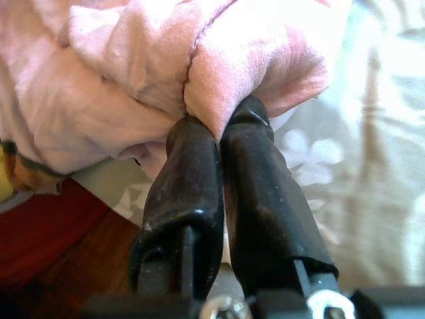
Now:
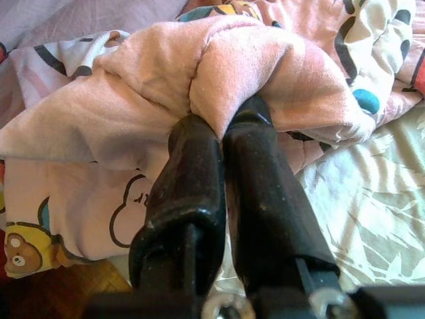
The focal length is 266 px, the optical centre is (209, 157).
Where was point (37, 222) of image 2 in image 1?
out of view
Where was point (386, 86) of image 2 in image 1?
out of view
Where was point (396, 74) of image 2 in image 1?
out of view
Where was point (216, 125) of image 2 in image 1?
moved
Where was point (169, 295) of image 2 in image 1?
on the gripper
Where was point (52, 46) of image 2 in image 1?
out of view
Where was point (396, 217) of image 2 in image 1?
out of view
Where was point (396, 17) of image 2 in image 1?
out of view
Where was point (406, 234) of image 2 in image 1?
out of view
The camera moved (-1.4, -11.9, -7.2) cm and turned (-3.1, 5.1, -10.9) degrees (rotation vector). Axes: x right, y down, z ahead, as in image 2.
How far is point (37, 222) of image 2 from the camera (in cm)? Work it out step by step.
In image 1: out of view, so can't triangulate
Estimated depth ≈ 26.2 cm
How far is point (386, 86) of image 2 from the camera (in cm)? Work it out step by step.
In image 1: out of view, so can't triangulate
Estimated depth ≈ 27.6 cm
